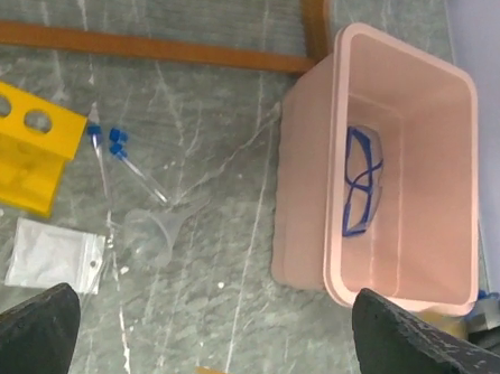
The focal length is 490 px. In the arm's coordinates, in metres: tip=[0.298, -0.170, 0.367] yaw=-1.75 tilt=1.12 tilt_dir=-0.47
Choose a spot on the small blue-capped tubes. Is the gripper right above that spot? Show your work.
Small blue-capped tubes: at (117, 148)
Spot straight below the gripper: (40, 300)
Offset right in the picture ≈ 0.062 m
Offset up in the picture ≈ 0.158 m
Picture right, in the arm's axes = (cos(yaw), sin(yaw)) = (cos(-1.75), sin(-1.75)) = (-0.178, -0.984)
Picture up, in the arm's axes = (-sin(yaw), cos(yaw)) = (0.984, -0.178)
Move = offset right · picture right + offset up · picture up = 0.062 · (-0.178, -0.984) + 0.158 · (0.984, -0.178) = (0.144, -0.089) m
Goal = tip + move = (0.298, -0.170) + (0.144, -0.089) = (0.442, -0.259) m
Length of the move = √(0.144² + (-0.089)²) = 0.169 m
Lined up (within 0.02 m)? 0.169 ≥ 0.02, so no
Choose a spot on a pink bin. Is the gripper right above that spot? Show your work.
Pink bin: at (298, 186)
Spot straight below the gripper: (40, 300)
Offset right in the picture ≈ 0.249 m
Offset up in the picture ≈ 0.129 m
Picture right, in the arm's axes = (cos(yaw), sin(yaw)) = (cos(-1.75), sin(-1.75)) = (-0.178, -0.984)
Picture up, in the arm's axes = (-sin(yaw), cos(yaw)) = (0.984, -0.178)
Move = offset right · picture right + offset up · picture up = 0.249 · (-0.178, -0.984) + 0.129 · (0.984, -0.178) = (0.083, -0.268) m
Goal = tip + move = (0.298, -0.170) + (0.083, -0.268) = (0.381, -0.438) m
Length of the move = √(0.083² + (-0.268)²) = 0.281 m
Lined up (within 0.02 m)? 0.281 ≥ 0.02, so no
